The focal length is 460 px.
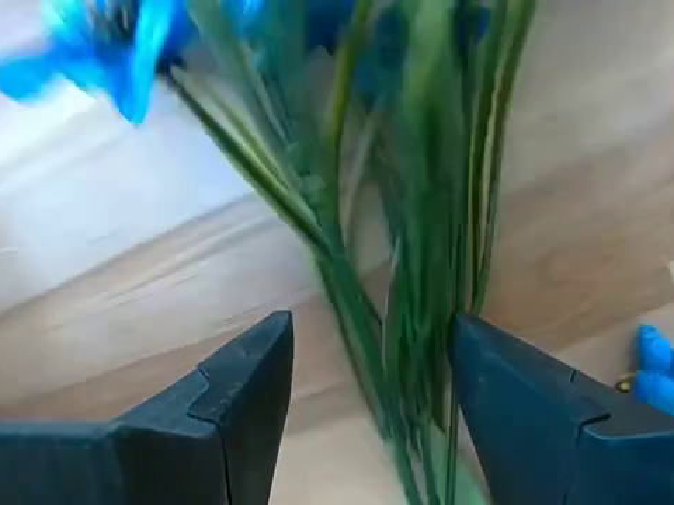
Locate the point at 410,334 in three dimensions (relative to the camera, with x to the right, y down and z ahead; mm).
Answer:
(19, 21, 115)

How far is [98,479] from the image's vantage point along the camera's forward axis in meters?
0.035

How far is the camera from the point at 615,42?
0.109 meters

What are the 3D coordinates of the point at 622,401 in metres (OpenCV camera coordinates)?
(0.041, 0.022, 0.065)

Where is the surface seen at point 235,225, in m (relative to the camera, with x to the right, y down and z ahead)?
(-0.028, -0.008, 0.125)

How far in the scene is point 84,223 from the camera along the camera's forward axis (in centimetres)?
13.0

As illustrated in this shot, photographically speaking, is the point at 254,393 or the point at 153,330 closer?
the point at 254,393

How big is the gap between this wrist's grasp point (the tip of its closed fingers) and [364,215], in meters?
0.030

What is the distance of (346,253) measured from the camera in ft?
0.385

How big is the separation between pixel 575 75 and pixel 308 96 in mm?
66

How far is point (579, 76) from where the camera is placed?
111 mm

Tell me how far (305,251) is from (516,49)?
0.235ft

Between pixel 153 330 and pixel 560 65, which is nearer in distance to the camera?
pixel 560 65

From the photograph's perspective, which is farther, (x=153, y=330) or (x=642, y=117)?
(x=153, y=330)

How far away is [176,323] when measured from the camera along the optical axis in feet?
0.431

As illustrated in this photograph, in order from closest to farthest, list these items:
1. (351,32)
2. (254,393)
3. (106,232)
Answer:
(254,393) < (351,32) < (106,232)

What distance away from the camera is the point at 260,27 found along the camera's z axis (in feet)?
0.334

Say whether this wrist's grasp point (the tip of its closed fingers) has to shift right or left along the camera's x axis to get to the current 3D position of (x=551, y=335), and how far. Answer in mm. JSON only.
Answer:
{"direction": "right", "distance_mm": 47}

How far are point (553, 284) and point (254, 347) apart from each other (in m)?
0.081

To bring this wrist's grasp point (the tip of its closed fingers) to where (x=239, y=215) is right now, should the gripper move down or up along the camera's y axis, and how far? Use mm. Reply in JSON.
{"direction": "up", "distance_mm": 30}

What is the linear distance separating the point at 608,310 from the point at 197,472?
0.367 ft

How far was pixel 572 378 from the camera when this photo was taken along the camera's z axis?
7.3 centimetres

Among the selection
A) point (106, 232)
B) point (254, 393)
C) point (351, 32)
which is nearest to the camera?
point (254, 393)

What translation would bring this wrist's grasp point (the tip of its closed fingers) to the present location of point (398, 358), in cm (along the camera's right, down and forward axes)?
(0.6, 0.7, 0.7)

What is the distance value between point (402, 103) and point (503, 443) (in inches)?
2.92

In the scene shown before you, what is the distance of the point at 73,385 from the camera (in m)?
0.138

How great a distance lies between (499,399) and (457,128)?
61 millimetres
